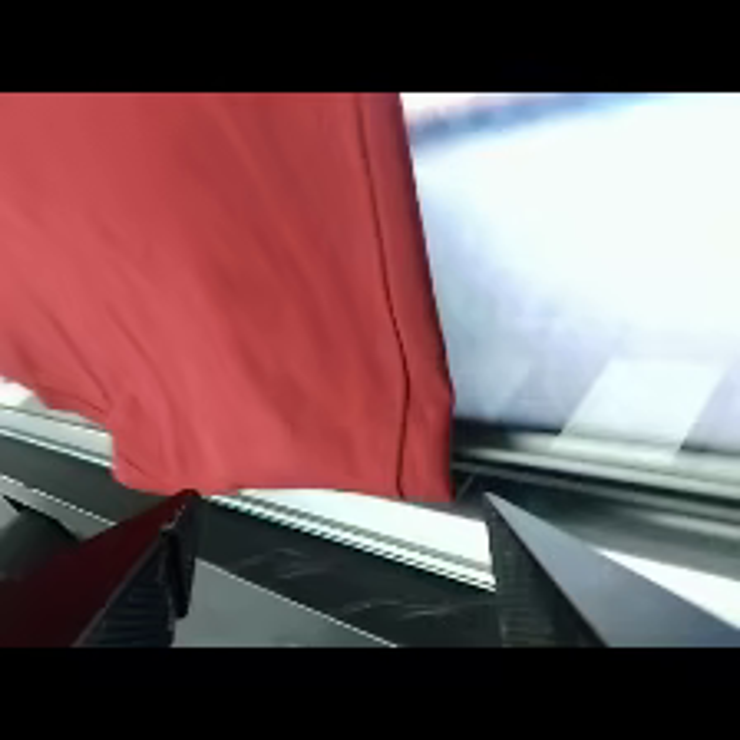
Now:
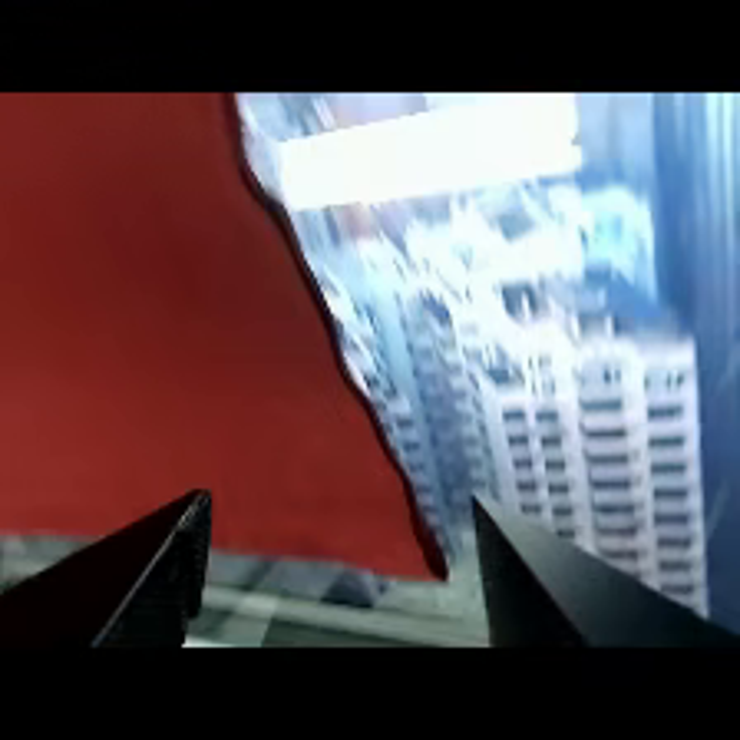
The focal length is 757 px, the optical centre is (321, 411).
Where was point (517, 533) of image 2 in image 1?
on the gripper
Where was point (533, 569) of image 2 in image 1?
on the gripper
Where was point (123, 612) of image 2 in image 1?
on the gripper
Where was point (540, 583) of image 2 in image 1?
on the gripper
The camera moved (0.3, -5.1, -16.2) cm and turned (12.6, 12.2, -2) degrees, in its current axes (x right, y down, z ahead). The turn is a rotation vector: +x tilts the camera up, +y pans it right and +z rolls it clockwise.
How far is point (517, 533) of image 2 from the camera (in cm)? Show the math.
In image 1: it moves with the camera, so can't triangulate
Depth ≈ 17.4 cm
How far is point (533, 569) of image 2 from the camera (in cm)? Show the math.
In image 1: it moves with the camera, so can't triangulate
Depth ≈ 15.8 cm
